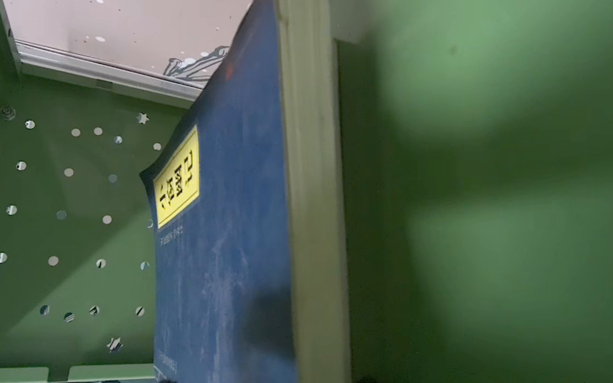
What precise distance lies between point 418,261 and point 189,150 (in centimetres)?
10.7

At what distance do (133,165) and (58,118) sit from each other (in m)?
0.062

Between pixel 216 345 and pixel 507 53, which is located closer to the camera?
pixel 507 53

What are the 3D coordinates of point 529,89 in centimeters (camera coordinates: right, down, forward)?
(4.0, -1.8, 7.3)

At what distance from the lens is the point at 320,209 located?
0.087 metres

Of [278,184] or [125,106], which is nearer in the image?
[278,184]

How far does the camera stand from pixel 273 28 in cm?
8.8

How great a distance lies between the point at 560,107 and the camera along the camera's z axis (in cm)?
6.9

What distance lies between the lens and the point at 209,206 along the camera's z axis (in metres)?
0.133

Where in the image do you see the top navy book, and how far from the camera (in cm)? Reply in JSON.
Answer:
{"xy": [226, 260], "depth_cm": 11.5}

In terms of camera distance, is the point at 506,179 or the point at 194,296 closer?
the point at 506,179

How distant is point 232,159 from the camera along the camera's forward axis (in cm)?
11.1

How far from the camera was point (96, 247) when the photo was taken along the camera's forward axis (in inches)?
9.94

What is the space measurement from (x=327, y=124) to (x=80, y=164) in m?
0.241

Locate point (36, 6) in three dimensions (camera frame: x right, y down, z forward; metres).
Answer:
(-0.369, -0.237, 0.466)

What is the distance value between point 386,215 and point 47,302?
0.239 meters

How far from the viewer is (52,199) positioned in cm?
24.5

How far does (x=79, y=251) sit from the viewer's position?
247 millimetres
